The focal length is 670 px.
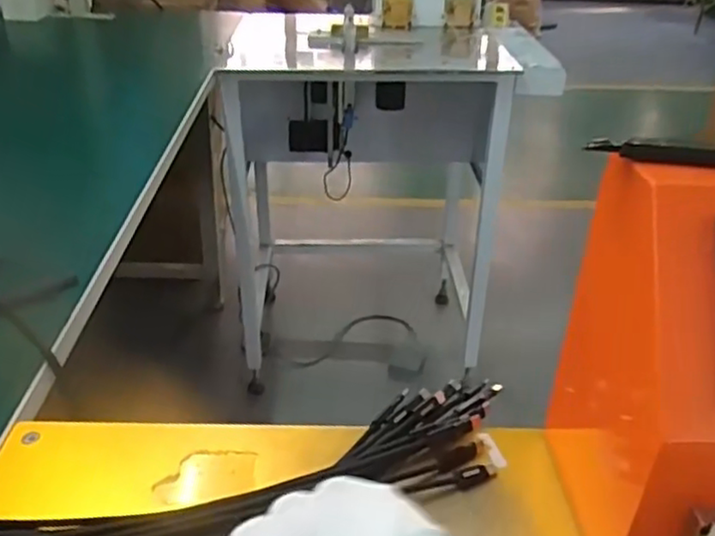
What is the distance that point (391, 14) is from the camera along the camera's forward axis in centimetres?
136.8

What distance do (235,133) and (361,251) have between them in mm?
633

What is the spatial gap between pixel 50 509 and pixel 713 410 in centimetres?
34.1

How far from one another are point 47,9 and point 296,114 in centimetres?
53.8

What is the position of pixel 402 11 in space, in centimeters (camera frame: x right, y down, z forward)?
(9.1, -51.9, 136.5)

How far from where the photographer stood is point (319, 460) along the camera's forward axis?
41.0cm

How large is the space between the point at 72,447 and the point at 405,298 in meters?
1.416

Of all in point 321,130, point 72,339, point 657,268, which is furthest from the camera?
point 321,130

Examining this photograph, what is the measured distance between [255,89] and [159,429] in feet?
3.566

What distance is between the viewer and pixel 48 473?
0.393 meters

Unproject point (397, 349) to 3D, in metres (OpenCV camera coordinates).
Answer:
(0.096, 0.197, 1.628)

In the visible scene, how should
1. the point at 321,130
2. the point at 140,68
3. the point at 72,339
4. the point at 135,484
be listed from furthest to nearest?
the point at 140,68, the point at 321,130, the point at 72,339, the point at 135,484

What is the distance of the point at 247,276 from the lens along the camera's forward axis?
1.366 meters

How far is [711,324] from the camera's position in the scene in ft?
0.956

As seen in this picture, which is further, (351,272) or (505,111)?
(351,272)

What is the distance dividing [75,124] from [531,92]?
3.199 ft

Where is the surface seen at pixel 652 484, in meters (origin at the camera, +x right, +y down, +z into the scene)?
(0.131, 0.096, 0.298)

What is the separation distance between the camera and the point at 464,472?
0.401m

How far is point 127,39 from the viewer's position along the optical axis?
4.925 feet

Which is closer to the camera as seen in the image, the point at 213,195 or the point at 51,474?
the point at 51,474

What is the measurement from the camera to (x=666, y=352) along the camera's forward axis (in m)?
0.291

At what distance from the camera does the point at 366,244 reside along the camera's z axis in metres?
1.760

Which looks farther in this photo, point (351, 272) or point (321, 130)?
point (351, 272)
